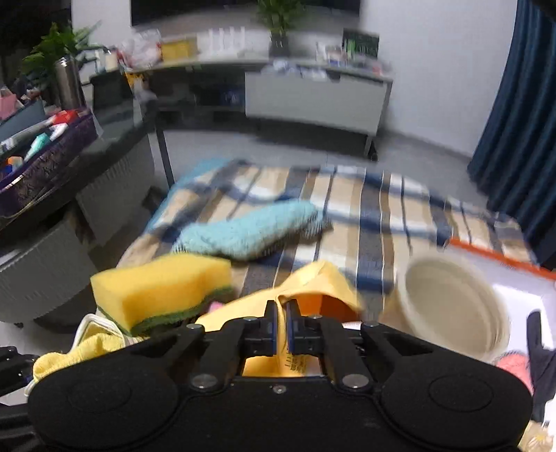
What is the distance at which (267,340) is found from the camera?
3.59 inches

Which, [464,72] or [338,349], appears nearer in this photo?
[338,349]

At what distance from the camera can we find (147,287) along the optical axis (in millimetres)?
160

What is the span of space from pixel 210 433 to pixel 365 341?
63 mm

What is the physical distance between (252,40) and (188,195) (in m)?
1.341

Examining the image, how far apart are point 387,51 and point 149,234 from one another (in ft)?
4.948

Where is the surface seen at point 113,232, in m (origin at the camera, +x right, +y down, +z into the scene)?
(-0.360, -0.023, 0.478)

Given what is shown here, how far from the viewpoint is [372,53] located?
101.4 cm

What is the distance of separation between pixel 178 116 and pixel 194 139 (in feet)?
0.868

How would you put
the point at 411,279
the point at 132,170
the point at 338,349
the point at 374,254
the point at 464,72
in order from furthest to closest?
the point at 464,72
the point at 132,170
the point at 374,254
the point at 411,279
the point at 338,349

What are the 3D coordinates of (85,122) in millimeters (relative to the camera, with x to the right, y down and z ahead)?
(-336, -210, 318)

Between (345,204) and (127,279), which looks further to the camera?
(345,204)

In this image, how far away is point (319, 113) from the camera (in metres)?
1.015

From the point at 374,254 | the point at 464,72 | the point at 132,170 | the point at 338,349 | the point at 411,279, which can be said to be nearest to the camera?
the point at 338,349

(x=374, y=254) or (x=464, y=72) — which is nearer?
(x=374, y=254)

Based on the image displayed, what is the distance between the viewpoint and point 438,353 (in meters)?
0.062

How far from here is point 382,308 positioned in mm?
238

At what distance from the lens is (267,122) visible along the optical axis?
143.9 cm

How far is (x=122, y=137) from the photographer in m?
0.372

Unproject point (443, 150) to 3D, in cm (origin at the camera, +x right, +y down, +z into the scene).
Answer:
(107.8, -61.2, 138.2)

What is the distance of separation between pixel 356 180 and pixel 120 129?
0.448 m

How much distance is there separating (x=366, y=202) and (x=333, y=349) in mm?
311

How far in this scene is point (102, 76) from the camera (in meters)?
0.457
